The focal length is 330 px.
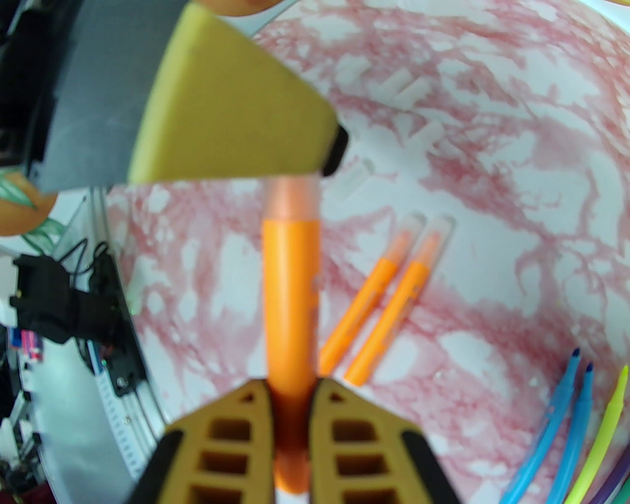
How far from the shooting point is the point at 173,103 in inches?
1.92

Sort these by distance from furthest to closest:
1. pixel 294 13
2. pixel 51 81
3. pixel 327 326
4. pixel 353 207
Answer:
pixel 294 13 > pixel 353 207 > pixel 327 326 > pixel 51 81

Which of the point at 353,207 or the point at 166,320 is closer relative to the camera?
the point at 353,207

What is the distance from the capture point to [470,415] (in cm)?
16.5

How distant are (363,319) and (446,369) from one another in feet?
0.225

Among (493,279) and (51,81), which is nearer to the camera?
(51,81)

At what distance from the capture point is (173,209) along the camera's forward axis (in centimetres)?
37.1

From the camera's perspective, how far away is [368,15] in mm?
330

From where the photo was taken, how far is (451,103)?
0.242m

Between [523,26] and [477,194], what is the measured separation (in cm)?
22.8

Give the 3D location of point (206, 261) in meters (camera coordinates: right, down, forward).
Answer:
(-0.087, 0.022, 0.316)

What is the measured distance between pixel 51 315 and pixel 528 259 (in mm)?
419

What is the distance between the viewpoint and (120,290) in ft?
1.233

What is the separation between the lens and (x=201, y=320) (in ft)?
0.972

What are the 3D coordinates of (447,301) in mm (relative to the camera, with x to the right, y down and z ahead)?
(101, 42, 200)

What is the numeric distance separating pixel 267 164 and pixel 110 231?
46.4 centimetres

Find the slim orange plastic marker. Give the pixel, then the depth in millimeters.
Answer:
[289, 286], 79 millimeters

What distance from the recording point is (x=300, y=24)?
38.7 cm
